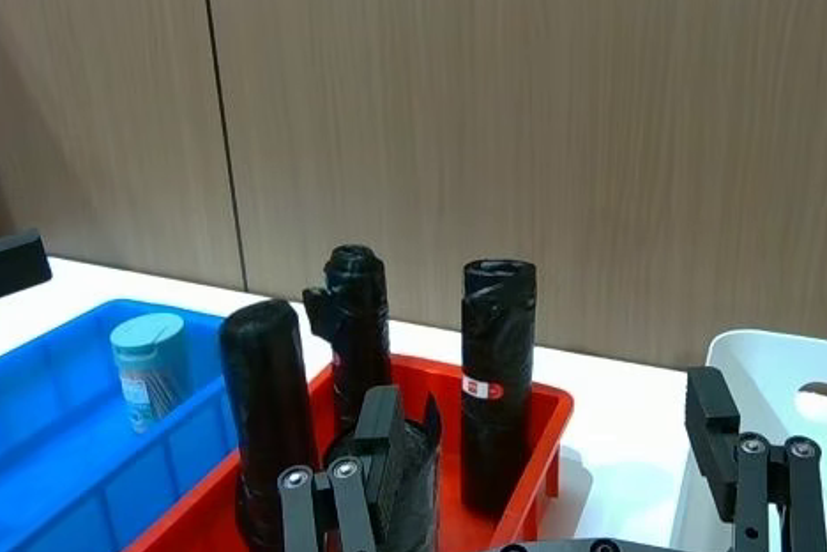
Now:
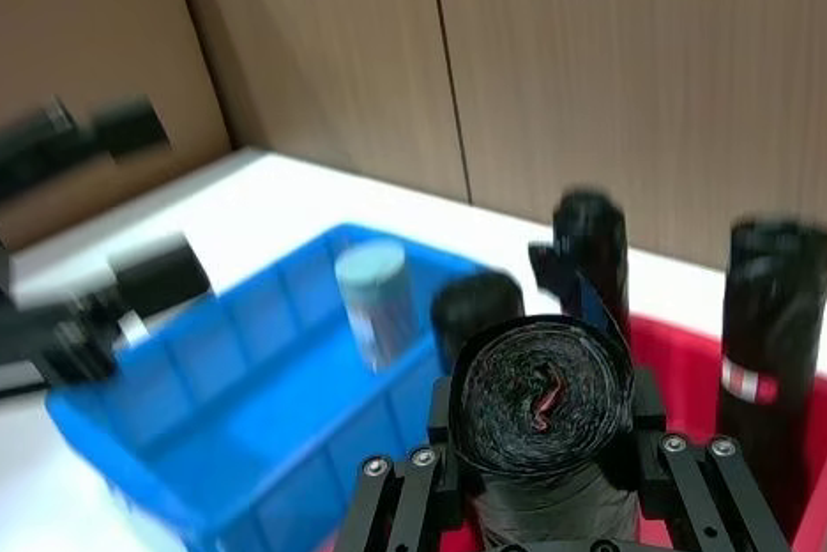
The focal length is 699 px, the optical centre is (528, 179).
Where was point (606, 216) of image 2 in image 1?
[369, 262]
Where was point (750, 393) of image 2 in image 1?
[482, 399]
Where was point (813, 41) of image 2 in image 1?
[533, 138]
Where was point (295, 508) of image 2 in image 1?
[66, 550]
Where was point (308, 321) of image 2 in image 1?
[73, 398]
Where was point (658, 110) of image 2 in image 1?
[418, 194]
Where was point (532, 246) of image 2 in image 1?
[306, 292]
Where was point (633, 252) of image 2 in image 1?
[399, 321]
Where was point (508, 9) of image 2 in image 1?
[287, 108]
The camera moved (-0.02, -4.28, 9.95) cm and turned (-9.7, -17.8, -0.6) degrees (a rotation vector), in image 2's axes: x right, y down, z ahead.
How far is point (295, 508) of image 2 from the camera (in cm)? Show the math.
Same point in image 1: (66, 550)
Lens distortion: small
Without the rotation = (66, 550) rotated by (9.7, 17.8, 0.6) degrees = (348, 370)
Parallax in y = 370 − 508 = -138 px
Pixels from centre = 370 − 179 = 191 px
Depth = (focal length × move down − pixels from centre × move ahead) / parallax = (699 × (-4.28) − 191 × 9.95) / (-138) = (-2991.72 − 1900.45) / (-138) = -4892.17 / (-138) = 35.5 cm
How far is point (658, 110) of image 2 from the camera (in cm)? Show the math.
Same point in image 1: (418, 194)
Lens distortion: small
Without the rotation = (418, 194) rotated by (9.7, 17.8, 0.6) degrees = (638, 74)
Parallax in y = 74 − 110 = -36 px
Pixels from centre = 74 − 179 = -105 px
Depth = (focal length × move down − pixels from centre × move ahead) / parallax = (699 × (-4.28) − (-105) × 9.95) / (-36) = (-2991.72 − (-1044.75)) / (-36) = -1946.97 / (-36) = 54.1 cm
